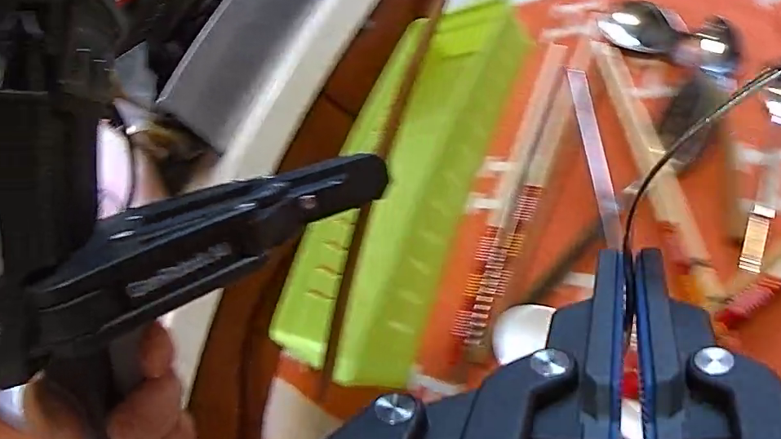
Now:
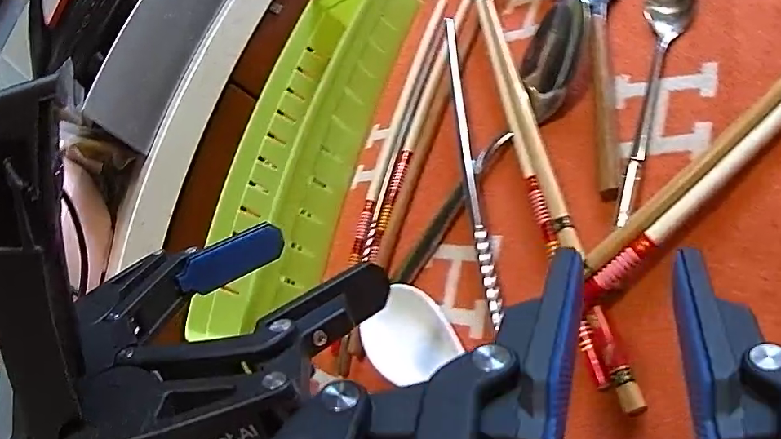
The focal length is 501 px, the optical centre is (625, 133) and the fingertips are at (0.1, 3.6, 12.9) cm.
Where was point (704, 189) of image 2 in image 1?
out of view
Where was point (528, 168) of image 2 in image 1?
[662, 213]
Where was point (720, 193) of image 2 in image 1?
out of view
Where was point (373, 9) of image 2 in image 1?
[494, 48]
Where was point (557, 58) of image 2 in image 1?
[685, 120]
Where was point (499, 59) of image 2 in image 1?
[626, 113]
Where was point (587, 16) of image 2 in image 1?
[711, 87]
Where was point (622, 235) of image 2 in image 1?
[751, 276]
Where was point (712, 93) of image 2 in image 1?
out of view
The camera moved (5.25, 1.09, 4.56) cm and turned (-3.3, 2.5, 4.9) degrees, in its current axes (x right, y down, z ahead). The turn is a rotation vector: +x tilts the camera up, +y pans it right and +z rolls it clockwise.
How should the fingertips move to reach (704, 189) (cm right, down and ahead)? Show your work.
Match in image 1: out of view, so can't triangulate
Depth by eye ≈ 16.6 cm
Right of the camera = (x - centre x) × depth / focal length = (704 - 625) × 16.6 / 501 = 2.6 cm
Down from the camera = (y - centre y) × depth / focal length = (189 - 133) × 16.6 / 501 = 1.9 cm
Offset = (right, down, depth) - fingertips = (2.6, 1.9, 16.6) - (0.1, 3.6, 12.9) = (2.5, -1.7, 3.7) cm
Would closing now pinch that exact spot? no
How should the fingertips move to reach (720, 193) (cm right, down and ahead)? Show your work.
Match in image 1: out of view, so can't triangulate
Depth by eye ≈ 17.2 cm
Right of the camera = (x - centre x) × depth / focal length = (720 - 625) × 17.2 / 501 = 3.3 cm
Down from the camera = (y - centre y) × depth / focal length = (193 - 133) × 17.2 / 501 = 2.1 cm
Offset = (right, down, depth) - fingertips = (3.3, 2.1, 17.2) - (0.1, 3.6, 12.9) = (3.2, -1.5, 4.3) cm
Would closing now pinch that exact spot? no
